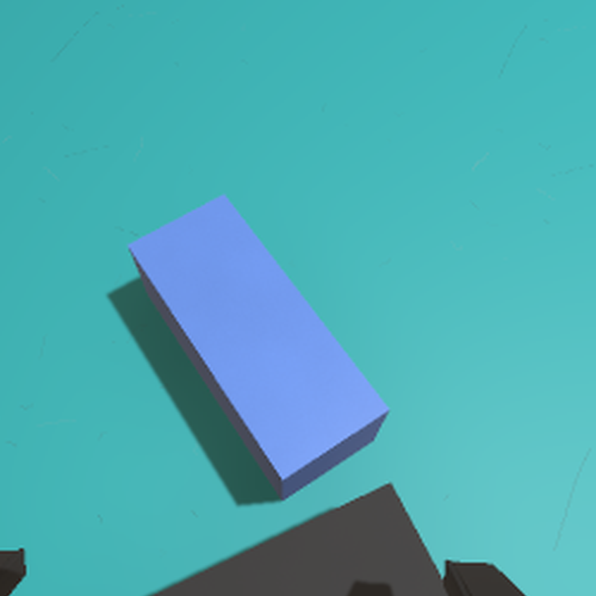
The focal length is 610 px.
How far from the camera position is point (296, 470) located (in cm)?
15.4

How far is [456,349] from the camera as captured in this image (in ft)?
0.678

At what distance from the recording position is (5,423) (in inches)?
7.47

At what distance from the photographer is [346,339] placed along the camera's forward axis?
20.7 centimetres

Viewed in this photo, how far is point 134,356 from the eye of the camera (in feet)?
0.664

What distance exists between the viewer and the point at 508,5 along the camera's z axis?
0.290 m

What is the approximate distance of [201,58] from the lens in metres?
0.271

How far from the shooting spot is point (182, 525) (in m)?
0.176
